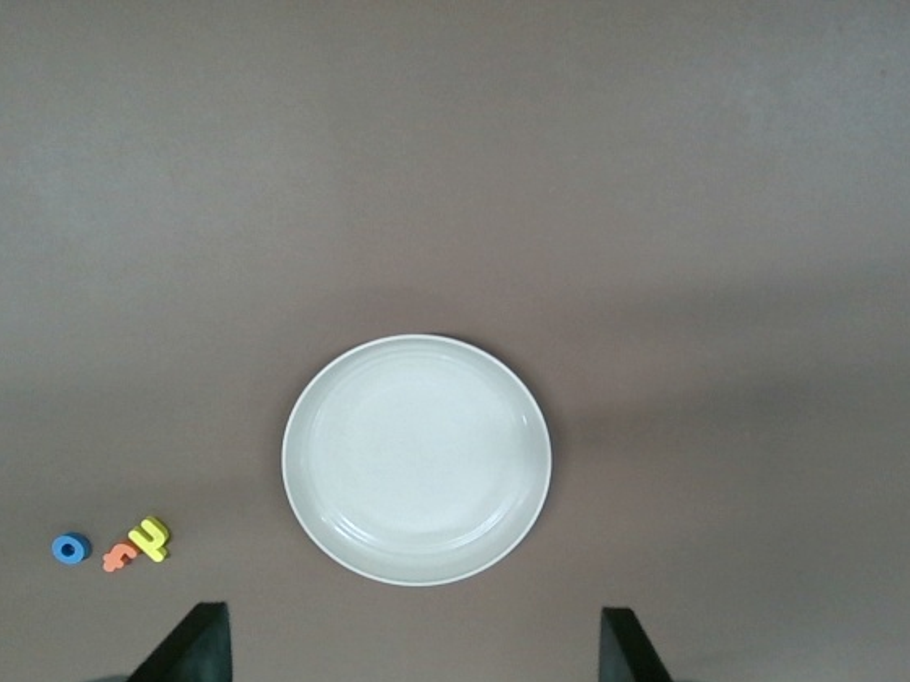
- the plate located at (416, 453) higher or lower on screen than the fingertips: higher
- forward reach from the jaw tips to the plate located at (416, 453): 318 mm
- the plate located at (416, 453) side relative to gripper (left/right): left
